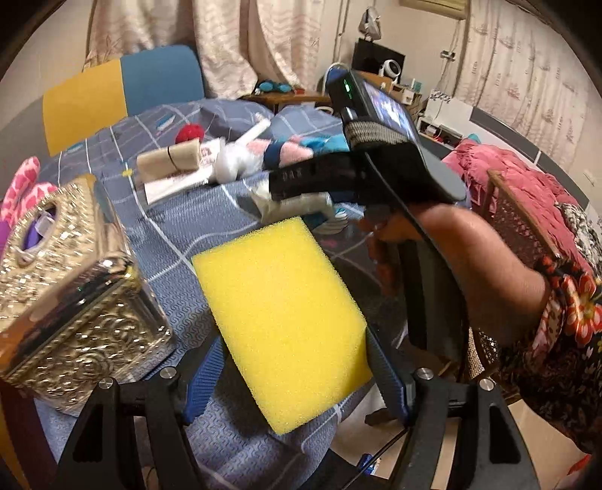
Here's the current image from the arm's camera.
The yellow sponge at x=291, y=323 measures 6.7 cm across.
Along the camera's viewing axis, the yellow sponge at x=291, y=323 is 10.9 cm out.
